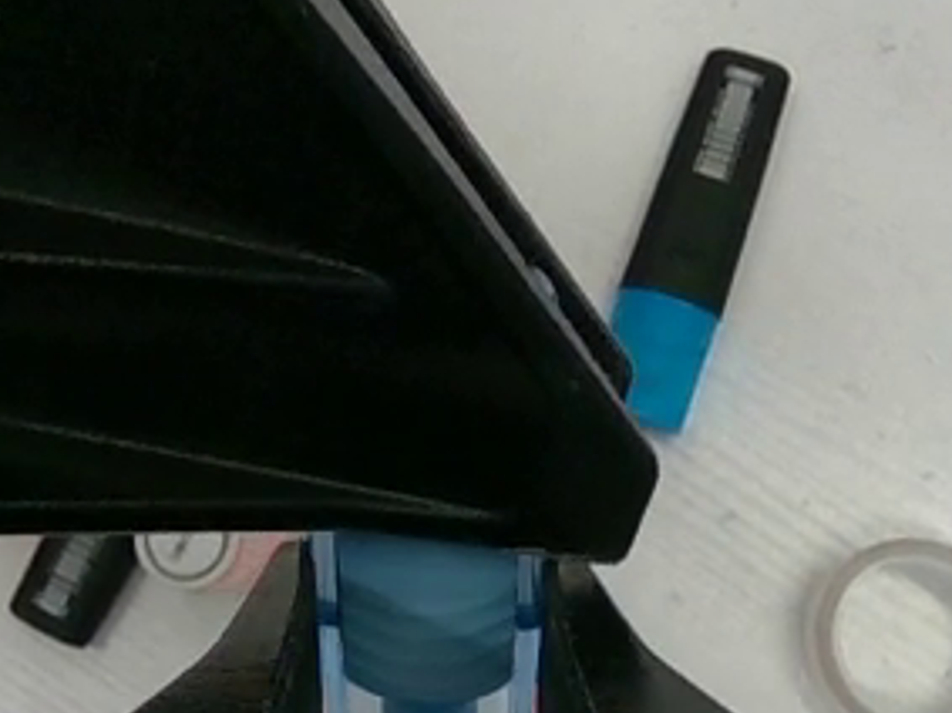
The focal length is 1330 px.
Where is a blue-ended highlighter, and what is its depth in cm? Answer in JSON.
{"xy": [698, 223], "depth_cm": 34.3}
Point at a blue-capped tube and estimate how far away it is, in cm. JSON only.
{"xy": [428, 623], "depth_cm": 12.8}
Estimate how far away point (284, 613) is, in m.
0.119
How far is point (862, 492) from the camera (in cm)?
34.1
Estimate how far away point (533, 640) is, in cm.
13.4
